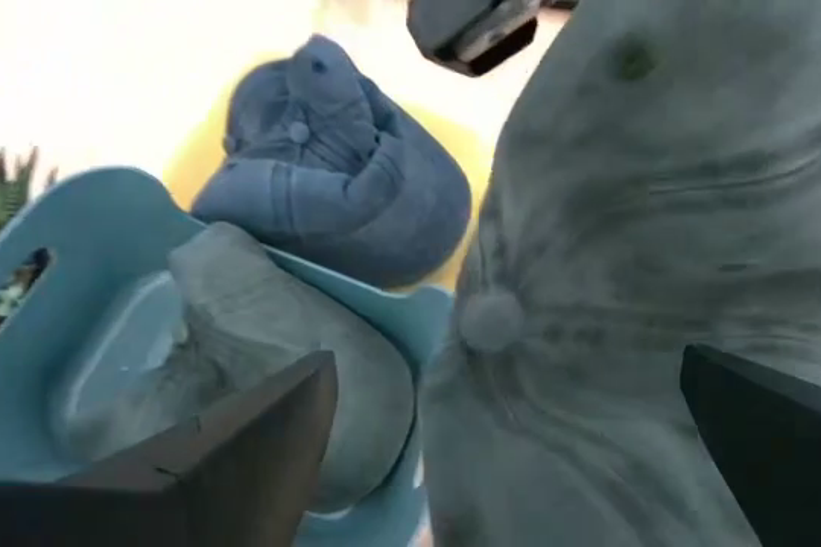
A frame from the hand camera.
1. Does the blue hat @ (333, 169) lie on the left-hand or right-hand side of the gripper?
left
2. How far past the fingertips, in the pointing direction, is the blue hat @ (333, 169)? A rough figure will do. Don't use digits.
twenty-seven centimetres
